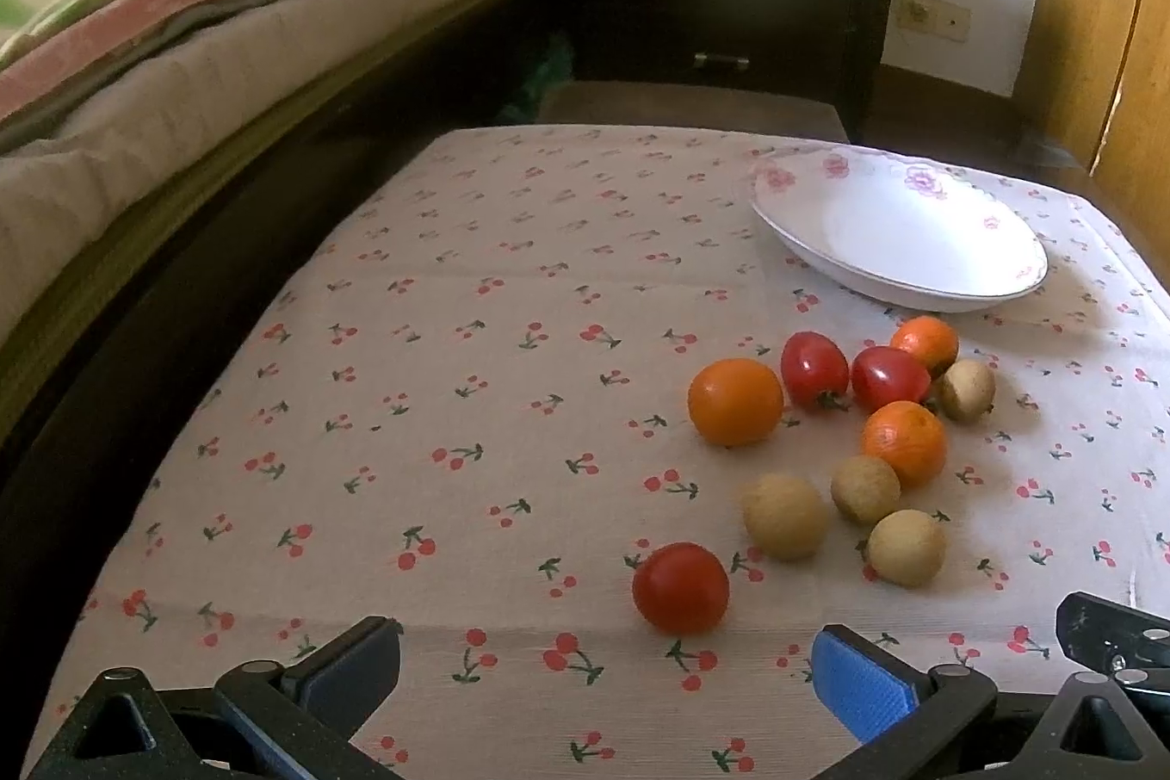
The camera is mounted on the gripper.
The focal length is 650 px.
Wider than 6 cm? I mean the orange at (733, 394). No.
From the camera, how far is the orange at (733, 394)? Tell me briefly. 23.5 cm from the camera.
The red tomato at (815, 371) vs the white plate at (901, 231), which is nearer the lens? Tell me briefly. The red tomato is nearer the lens.
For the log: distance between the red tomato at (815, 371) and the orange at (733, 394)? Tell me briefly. My estimate is 4.2 cm.
